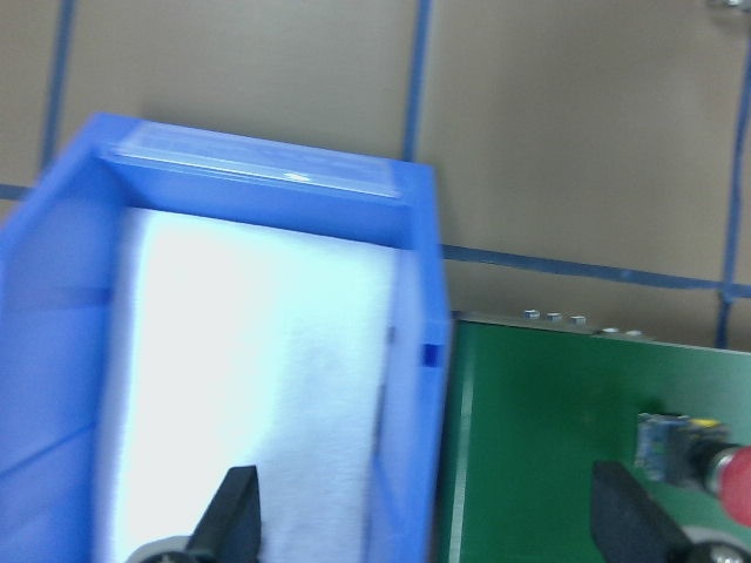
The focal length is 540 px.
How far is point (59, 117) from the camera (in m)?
0.361
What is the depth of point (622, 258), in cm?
39.5
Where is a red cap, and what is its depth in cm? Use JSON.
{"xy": [731, 501], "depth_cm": 25.3}
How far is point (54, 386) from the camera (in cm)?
28.4
